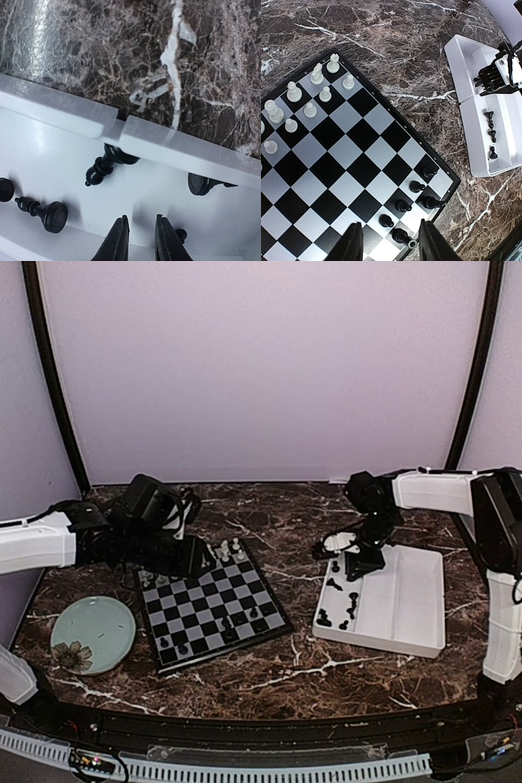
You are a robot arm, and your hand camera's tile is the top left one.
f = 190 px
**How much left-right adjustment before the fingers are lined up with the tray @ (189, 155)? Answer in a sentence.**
Taken left-right from the claw, the tray @ (189, 155) is located 0.014 meters right.

